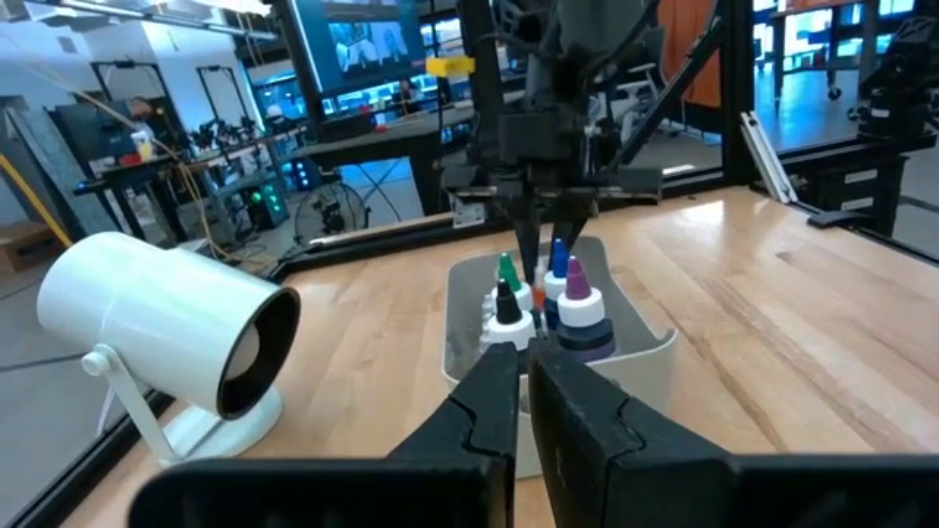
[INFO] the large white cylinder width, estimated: 9.9 cm
